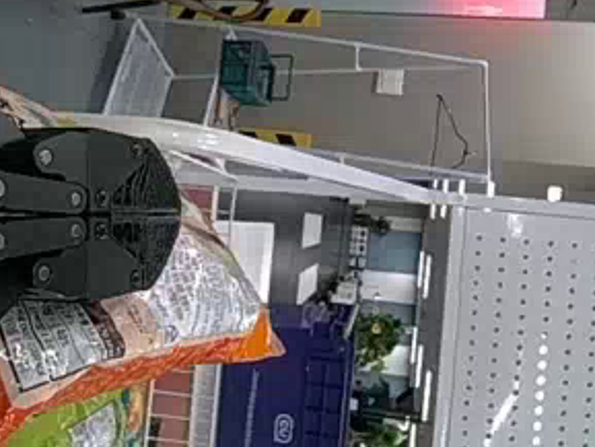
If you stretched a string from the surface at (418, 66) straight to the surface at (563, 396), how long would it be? About 1.89 m
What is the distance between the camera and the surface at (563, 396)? About 0.45 m
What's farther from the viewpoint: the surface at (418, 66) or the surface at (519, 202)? The surface at (418, 66)
